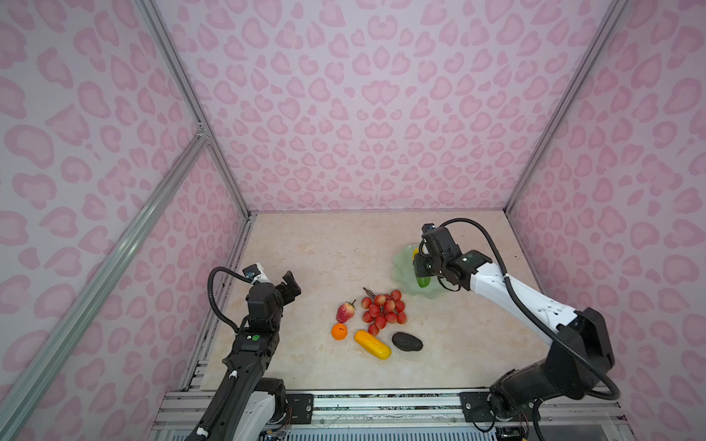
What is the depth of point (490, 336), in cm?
88.0
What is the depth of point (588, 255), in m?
0.853
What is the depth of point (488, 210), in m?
1.263
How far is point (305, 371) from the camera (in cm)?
81.4
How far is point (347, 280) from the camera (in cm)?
101.2
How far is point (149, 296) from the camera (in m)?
0.732
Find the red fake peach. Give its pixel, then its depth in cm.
(345, 311), 88.9 cm
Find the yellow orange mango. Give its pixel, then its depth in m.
(372, 343), 0.829 m
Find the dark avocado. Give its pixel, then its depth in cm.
(403, 341), 82.4 cm
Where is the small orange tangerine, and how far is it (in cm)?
(339, 331), 85.2 cm
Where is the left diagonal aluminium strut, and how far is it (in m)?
(83, 300), 0.533 m
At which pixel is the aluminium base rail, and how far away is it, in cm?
(438, 409), 75.5 cm
